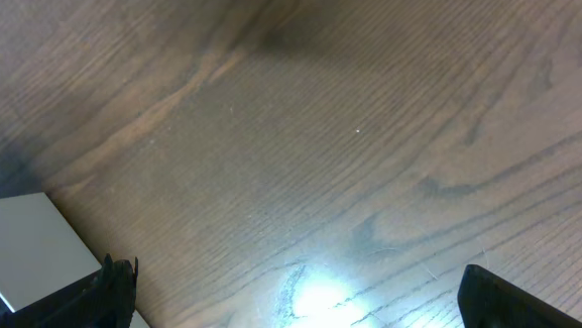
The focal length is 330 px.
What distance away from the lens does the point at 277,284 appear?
0.30m

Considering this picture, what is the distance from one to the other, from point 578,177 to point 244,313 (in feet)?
1.03

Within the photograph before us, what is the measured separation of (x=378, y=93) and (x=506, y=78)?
0.349 feet

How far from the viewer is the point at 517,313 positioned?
7.0 centimetres

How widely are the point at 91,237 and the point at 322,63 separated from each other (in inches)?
10.75

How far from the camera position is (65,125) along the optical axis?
315 millimetres

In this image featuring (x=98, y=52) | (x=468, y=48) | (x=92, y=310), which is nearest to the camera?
(x=92, y=310)

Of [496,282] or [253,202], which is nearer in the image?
[496,282]

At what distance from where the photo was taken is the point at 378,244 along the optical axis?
0.29 m

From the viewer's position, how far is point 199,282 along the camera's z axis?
0.31m

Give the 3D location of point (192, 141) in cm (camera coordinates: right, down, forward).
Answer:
(-9.0, -2.0, 30.1)

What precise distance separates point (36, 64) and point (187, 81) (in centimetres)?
15.1

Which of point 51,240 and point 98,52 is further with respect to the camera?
point 98,52

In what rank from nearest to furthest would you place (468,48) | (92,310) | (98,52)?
(92,310)
(468,48)
(98,52)

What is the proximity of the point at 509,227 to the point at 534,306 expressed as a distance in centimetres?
24.8

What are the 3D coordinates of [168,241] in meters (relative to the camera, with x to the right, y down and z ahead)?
(-0.114, 0.073, 0.307)

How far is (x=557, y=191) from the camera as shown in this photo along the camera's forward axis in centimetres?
26.8

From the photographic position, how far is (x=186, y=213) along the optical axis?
0.30 meters

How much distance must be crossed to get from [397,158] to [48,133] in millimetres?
328

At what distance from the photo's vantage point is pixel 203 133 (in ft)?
0.98

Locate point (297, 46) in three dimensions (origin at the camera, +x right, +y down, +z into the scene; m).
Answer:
(0.006, -0.102, 0.288)

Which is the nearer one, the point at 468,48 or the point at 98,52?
the point at 468,48

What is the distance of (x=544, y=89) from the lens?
0.27 metres
